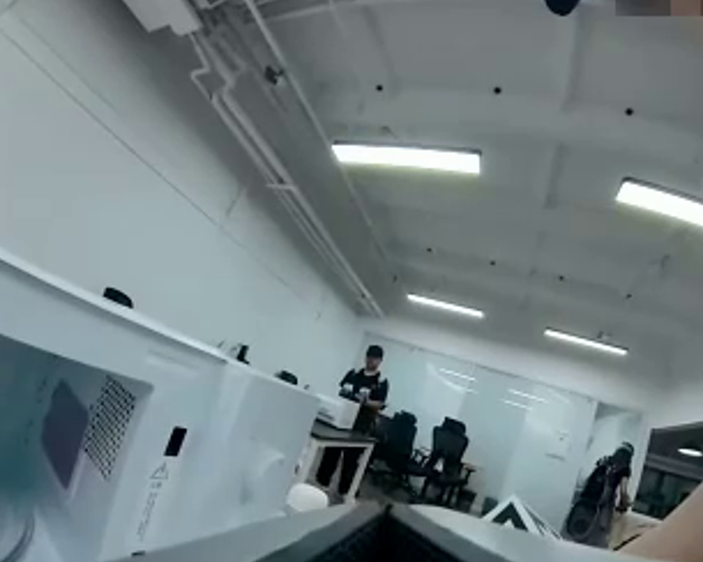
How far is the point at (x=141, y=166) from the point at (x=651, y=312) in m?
6.37m.
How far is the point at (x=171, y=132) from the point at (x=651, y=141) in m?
3.87m.
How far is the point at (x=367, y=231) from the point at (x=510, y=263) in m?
2.19m.
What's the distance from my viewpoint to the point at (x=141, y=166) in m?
2.63m.
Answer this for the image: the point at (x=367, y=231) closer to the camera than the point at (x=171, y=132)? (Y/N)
N.
